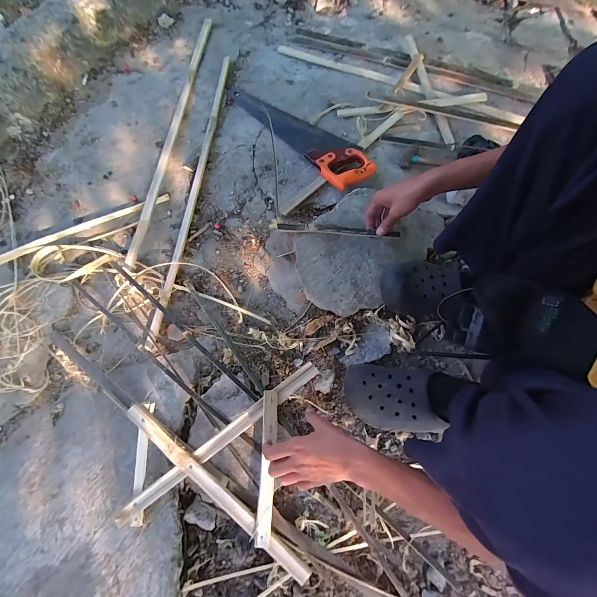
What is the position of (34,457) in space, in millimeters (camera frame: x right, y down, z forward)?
(-508, 306, 581)

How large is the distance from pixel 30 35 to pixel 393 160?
1.08 meters

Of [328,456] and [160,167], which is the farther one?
[160,167]

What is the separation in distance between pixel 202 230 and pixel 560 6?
1396 millimetres

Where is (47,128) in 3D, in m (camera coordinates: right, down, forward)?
(-0.716, -0.484, 0.862)

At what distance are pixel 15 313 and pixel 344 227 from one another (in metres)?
0.76

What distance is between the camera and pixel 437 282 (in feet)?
2.00

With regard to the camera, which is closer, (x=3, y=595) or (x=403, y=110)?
(x=3, y=595)

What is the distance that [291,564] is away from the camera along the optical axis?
50.5 cm

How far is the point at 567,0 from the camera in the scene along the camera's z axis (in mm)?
1006

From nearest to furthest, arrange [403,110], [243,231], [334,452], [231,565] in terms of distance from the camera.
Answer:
[334,452] < [231,565] < [243,231] < [403,110]

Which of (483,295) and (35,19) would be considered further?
(35,19)

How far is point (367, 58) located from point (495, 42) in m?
0.43

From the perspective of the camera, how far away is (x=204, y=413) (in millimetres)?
584

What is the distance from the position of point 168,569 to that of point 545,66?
60.53 inches

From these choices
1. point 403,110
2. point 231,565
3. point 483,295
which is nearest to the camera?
point 483,295

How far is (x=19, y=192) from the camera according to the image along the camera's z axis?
80.1 cm

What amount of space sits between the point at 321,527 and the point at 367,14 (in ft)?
4.83

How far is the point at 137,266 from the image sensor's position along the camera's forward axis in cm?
72.2

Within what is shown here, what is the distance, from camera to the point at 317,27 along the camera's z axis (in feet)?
3.33

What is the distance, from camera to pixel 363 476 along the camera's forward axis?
414 mm

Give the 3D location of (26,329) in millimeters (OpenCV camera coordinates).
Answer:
(-591, 68, 657)

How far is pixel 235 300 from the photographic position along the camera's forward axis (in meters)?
0.69
